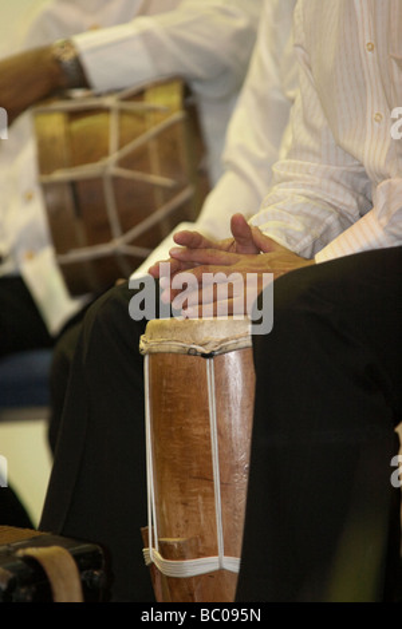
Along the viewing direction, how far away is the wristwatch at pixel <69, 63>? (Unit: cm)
Approx. 185.3 centimeters

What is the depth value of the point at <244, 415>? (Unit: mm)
Approx. 1137 millimeters

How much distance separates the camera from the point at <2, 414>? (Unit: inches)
Approx. 72.2 inches

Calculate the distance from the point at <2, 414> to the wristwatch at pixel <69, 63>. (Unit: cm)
Approx. 50.0 centimeters

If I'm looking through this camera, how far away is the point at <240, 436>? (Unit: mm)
Approx. 1137 millimeters

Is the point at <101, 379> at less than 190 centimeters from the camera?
Yes

